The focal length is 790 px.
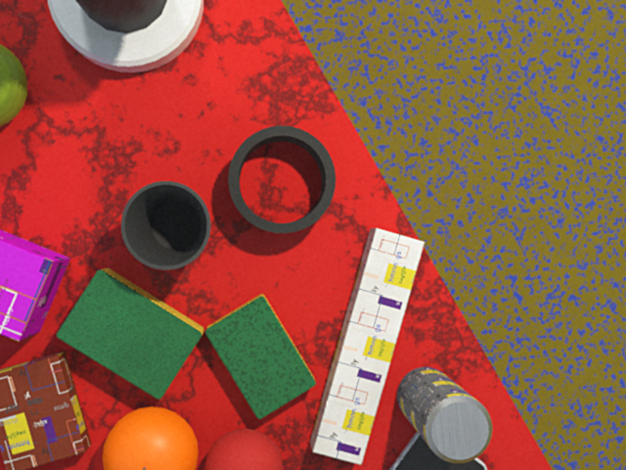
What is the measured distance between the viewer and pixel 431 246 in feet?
5.401

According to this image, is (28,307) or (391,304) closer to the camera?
(28,307)

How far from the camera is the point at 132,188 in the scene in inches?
28.42

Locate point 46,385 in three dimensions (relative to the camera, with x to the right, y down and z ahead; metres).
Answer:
(-0.233, 0.131, 0.691)

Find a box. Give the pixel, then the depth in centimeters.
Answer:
(36, 412), 69.0 centimeters

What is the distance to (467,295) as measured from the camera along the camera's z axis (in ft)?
5.421

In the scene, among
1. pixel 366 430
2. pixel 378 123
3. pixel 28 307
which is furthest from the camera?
pixel 378 123

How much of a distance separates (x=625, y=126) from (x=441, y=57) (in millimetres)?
422

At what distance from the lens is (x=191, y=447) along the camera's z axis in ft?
2.213

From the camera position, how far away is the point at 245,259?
0.730 meters

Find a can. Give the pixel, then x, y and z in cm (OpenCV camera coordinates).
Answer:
[444, 415], at (10.2, 13.9, 60.8)

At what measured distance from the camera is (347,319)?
28.20 inches

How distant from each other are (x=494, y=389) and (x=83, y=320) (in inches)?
15.09

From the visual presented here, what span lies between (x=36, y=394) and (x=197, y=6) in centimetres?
36.7

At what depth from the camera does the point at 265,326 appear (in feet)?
2.309

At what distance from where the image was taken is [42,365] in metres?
0.690

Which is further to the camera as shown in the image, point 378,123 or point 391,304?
point 378,123

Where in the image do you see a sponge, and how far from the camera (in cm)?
(260, 356), 70.4 cm

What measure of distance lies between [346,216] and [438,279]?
105 mm

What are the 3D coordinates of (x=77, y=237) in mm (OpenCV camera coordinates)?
(-214, 2, 719)
